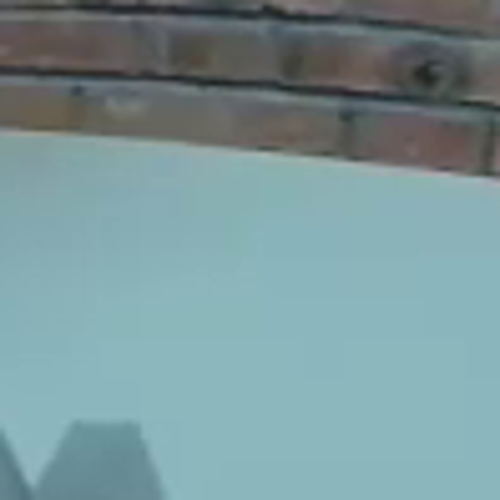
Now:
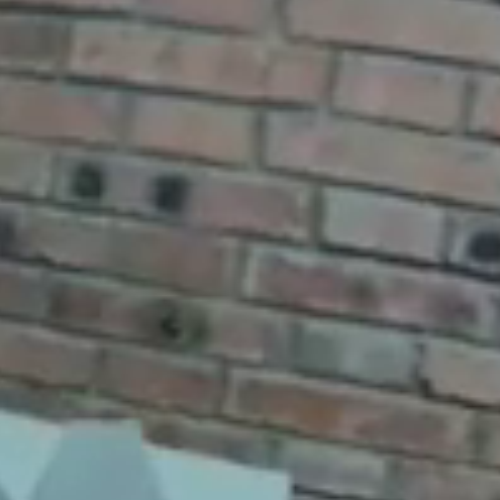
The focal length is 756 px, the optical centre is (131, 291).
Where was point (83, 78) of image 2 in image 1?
out of view
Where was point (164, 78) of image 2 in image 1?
out of view
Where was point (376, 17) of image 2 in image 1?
out of view
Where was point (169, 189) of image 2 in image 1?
out of view
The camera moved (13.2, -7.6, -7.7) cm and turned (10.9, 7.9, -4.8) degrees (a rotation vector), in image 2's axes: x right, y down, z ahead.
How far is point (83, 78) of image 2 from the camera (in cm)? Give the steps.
Match in image 1: out of view, so can't triangulate
Estimated depth ≈ 68.5 cm
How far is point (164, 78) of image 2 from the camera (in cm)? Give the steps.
Match in image 1: out of view, so can't triangulate
Estimated depth ≈ 66.9 cm
